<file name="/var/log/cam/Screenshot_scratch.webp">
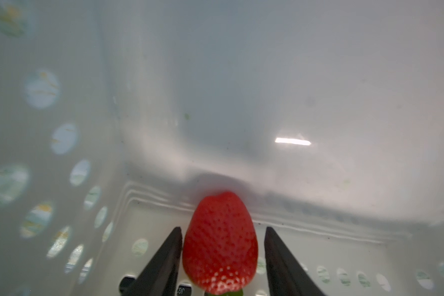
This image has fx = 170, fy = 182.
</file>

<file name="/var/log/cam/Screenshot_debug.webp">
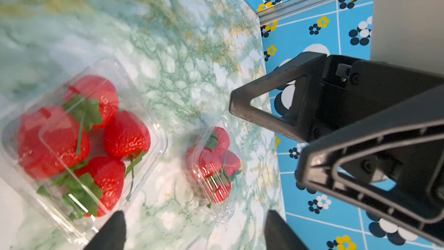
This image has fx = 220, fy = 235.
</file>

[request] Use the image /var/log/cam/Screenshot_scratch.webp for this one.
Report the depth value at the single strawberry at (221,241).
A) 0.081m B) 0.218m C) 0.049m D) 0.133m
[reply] A)
